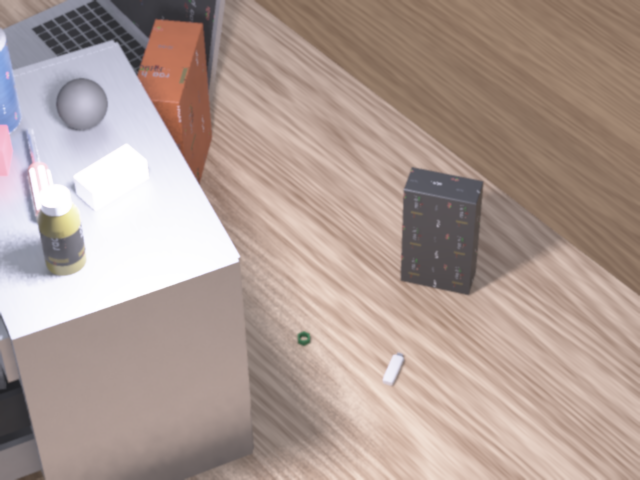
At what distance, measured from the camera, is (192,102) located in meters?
2.146

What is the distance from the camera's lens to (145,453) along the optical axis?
1862mm

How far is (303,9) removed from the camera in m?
3.778

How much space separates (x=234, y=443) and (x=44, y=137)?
0.418 m

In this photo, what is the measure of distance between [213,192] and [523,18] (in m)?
1.679

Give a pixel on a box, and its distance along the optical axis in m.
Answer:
[440, 230], 2.040 m

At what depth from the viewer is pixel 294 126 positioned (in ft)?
7.640

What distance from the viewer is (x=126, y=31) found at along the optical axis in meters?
2.451

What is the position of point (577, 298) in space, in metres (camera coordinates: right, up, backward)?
(0.329, -0.075, -2.109)

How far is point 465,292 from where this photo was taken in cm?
211.1

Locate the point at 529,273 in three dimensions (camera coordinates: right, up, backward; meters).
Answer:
(0.271, -0.043, -2.138)

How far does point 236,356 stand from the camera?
1.810m

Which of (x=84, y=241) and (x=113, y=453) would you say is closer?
(x=84, y=241)

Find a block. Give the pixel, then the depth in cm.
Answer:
(111, 177), 174.2 cm

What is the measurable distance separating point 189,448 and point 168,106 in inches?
17.49

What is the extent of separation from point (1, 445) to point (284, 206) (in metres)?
0.596

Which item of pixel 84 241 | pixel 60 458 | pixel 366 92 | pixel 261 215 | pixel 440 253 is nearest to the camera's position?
pixel 84 241

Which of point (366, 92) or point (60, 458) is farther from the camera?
point (366, 92)

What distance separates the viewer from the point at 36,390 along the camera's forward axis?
5.591ft
